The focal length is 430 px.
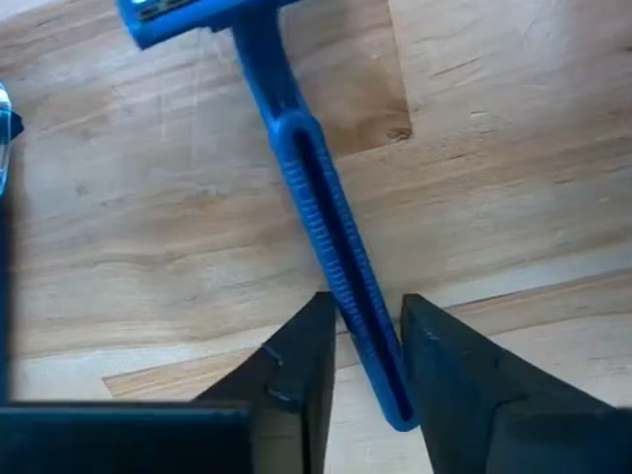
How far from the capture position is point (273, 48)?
0.281ft

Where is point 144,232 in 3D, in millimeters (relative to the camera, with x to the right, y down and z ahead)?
(-44, -1, 111)

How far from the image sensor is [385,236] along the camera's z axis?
0.106 meters

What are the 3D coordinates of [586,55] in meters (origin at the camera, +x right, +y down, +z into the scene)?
(0.055, -0.037, 0.084)

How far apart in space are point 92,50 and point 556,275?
121mm

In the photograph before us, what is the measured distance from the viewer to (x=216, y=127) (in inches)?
3.83

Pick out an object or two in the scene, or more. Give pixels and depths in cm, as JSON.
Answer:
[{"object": "blue razor", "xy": [291, 132], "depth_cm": 8.9}]

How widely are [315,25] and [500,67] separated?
39mm

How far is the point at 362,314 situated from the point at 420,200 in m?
0.032

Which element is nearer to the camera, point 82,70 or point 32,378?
point 82,70

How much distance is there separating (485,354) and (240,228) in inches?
2.55

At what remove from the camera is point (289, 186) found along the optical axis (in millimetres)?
95

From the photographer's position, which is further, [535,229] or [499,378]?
[535,229]

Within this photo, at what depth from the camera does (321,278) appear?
0.371ft

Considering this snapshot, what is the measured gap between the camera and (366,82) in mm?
90

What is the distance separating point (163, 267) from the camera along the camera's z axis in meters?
0.116

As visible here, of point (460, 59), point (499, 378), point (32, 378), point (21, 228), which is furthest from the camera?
point (32, 378)

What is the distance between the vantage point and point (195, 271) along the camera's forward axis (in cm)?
11.5
